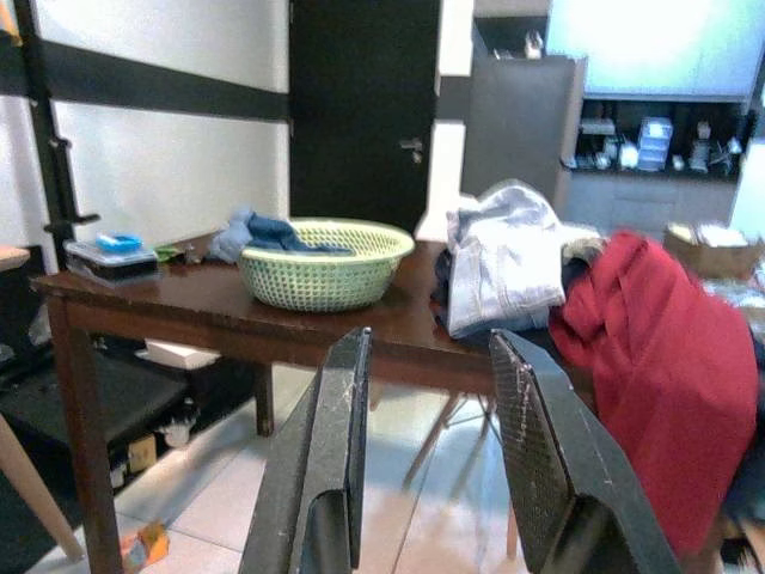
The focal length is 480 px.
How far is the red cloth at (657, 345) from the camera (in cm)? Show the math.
Real size ≈ 24.1 cm
Endpoints: (603, 251), (732, 475)
Apparent size = √((732 − 603)² + (475 − 251)²) = 258 px
Distance = focal length × real size ÷ apparent size = 480 × 24.1 ÷ 258 = 44.8 cm
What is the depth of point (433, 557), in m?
1.073
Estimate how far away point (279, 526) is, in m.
0.064
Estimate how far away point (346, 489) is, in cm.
7.0
